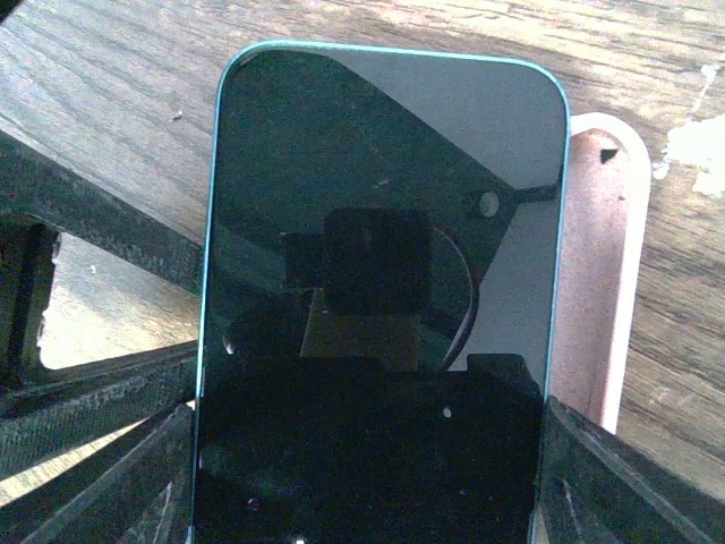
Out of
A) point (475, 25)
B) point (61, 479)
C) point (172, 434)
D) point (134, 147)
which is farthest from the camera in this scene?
point (134, 147)

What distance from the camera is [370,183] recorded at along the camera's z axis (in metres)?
0.091

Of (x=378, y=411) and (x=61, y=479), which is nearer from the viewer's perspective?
(x=61, y=479)

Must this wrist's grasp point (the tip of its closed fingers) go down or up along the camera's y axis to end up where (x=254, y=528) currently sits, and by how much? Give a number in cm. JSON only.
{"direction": "down", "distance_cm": 1.7}

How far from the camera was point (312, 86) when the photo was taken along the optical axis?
91 mm

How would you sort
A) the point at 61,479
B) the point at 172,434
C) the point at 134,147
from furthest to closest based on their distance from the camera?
1. the point at 134,147
2. the point at 172,434
3. the point at 61,479

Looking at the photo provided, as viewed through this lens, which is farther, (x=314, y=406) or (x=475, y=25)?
(x=475, y=25)

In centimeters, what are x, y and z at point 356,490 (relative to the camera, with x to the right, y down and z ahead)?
(-0.1, 4.4, 8.9)

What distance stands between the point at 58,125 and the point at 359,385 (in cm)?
15.9

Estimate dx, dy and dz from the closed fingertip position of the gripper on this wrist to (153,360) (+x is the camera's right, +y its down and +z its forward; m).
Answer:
(-0.046, -0.015, 0.000)

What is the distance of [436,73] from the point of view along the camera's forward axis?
91mm

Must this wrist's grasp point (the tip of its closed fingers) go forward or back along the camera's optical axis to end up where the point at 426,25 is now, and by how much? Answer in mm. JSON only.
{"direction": "forward", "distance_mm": 20}

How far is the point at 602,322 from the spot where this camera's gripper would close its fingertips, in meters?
0.058

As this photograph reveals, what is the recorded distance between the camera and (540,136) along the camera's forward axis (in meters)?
0.092

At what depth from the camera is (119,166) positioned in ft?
0.506

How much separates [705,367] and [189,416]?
0.107 m

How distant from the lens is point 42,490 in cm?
5.9

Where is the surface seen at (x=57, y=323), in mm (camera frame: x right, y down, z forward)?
(-113, 19, 163)

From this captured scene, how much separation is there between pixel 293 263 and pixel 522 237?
48 millimetres

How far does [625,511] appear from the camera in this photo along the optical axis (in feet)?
0.210

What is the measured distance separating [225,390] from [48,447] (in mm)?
32

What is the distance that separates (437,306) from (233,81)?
0.063 m

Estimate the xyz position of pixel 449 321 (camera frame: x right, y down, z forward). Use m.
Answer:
(0.018, 0.010, 0.091)

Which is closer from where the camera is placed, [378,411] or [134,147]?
[378,411]

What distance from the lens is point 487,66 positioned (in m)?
0.091

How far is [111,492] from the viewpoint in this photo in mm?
64

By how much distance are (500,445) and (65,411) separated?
0.274 feet
